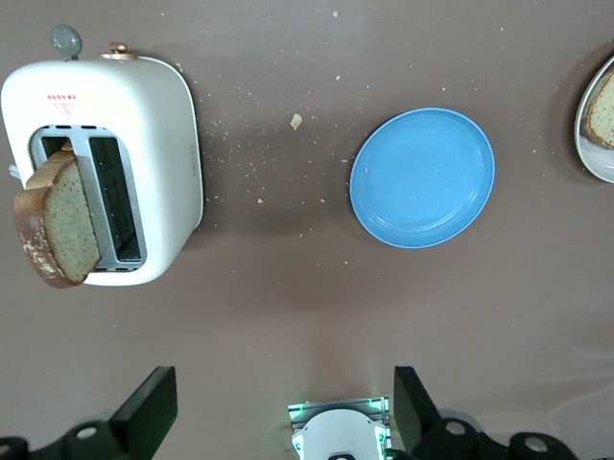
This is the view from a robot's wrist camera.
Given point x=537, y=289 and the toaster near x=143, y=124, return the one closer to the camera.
the toaster near x=143, y=124
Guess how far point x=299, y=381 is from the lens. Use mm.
686 mm
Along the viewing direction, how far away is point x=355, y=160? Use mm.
490 mm
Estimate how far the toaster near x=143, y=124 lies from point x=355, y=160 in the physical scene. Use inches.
10.3 in
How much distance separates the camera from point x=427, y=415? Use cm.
11.4 cm
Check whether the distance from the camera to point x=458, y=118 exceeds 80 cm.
no
